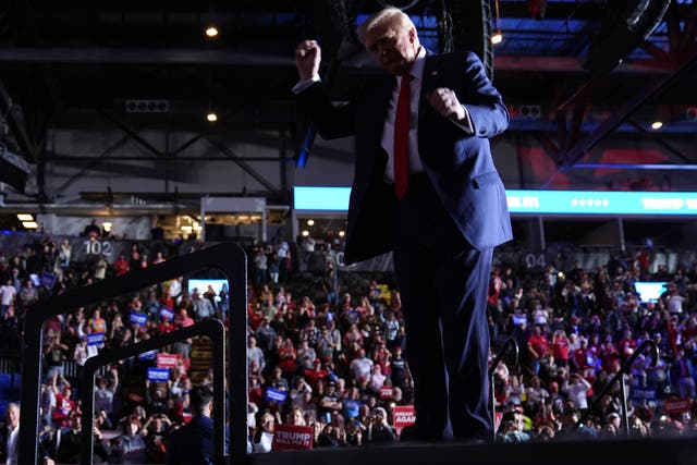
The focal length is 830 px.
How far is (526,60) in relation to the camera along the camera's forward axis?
17625 millimetres

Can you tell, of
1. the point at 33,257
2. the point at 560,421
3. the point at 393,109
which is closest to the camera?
the point at 393,109

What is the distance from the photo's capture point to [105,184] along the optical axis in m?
22.9

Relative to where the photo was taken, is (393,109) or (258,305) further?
(258,305)

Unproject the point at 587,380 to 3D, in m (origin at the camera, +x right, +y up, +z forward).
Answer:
(3.98, -2.47, 13.77)

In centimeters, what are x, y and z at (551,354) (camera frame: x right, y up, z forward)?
(351, -211, 1428)

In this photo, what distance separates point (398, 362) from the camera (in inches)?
509

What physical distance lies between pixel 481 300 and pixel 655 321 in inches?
628

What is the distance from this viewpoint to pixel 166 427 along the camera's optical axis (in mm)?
8953

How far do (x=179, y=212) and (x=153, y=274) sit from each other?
836 inches

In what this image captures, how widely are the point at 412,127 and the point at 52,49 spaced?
1635 centimetres

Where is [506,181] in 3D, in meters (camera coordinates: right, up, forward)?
(4.70, 1.52, 24.53)

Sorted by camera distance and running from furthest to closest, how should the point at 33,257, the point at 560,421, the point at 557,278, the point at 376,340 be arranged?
the point at 557,278 > the point at 33,257 > the point at 376,340 > the point at 560,421

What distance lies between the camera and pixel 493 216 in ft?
7.22

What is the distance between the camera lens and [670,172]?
25266 millimetres

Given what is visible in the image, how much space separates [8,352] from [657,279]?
15.8 m

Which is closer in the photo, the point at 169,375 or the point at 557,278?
the point at 169,375

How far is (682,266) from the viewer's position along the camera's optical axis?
72.5 ft

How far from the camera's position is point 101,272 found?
661 inches

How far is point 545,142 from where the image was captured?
2452cm

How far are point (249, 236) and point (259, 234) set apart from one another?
41 centimetres

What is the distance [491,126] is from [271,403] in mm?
8773

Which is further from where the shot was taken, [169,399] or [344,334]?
[344,334]
